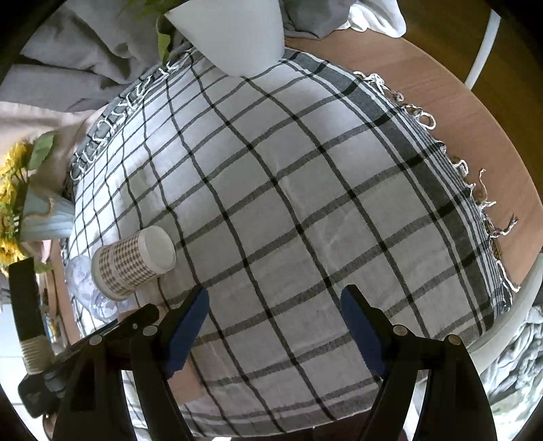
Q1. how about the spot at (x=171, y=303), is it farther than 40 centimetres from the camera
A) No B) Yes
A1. A

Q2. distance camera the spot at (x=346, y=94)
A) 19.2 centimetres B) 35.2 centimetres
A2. A

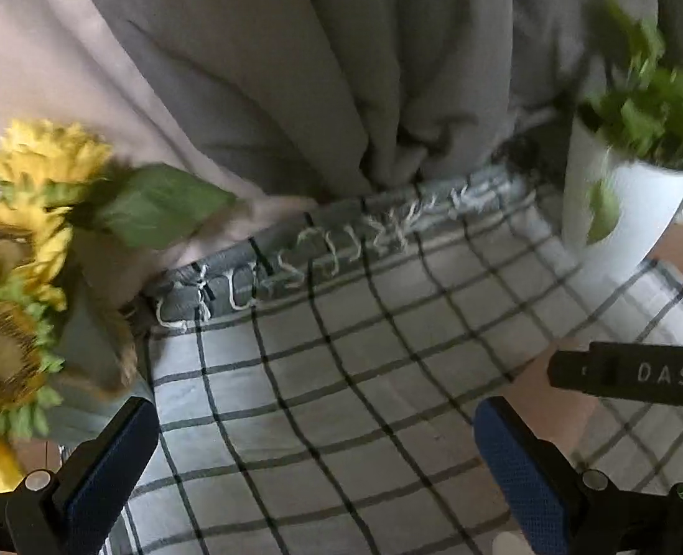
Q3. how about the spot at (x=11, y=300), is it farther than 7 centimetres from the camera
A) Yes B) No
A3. A

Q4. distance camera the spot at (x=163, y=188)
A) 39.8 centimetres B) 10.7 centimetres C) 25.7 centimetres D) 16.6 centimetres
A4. C

